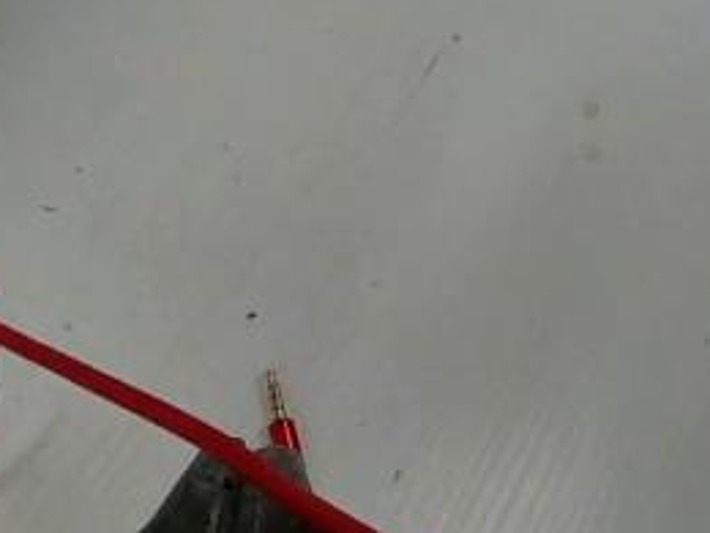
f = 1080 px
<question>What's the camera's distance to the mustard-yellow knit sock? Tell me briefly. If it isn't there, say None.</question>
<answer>None</answer>
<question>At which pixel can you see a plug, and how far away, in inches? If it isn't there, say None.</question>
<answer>x=277, y=416, 11.2 inches</answer>
